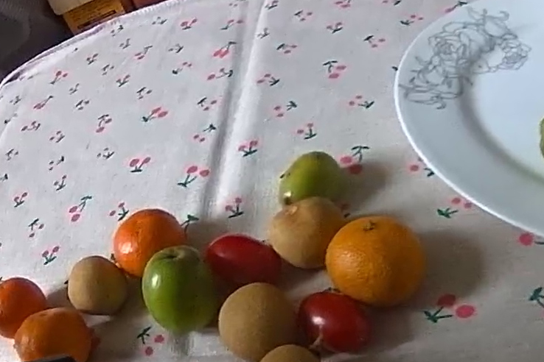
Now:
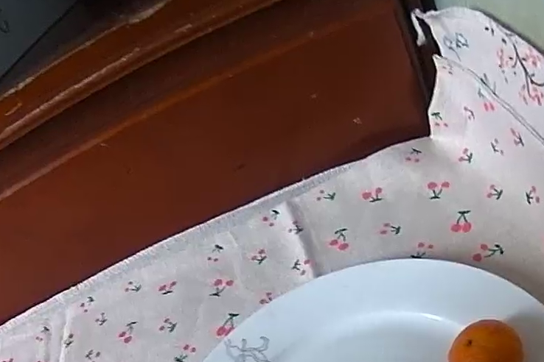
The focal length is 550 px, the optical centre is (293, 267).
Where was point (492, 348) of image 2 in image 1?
out of view
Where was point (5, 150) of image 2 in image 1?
out of view
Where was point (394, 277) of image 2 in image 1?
out of view
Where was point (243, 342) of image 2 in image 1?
[483, 11]
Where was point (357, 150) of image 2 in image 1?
out of view
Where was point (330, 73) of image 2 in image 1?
out of view
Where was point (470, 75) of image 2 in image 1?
out of view
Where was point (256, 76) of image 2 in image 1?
out of view
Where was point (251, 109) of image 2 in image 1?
out of view
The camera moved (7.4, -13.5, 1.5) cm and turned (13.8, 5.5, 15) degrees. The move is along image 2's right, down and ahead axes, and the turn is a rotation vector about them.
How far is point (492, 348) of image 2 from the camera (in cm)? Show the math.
Same point in image 1: out of view, so can't triangulate
Depth by eye: about 21.4 cm
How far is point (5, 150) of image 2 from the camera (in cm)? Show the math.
Same point in image 1: out of view, so can't triangulate
Depth by eye: about 32.0 cm
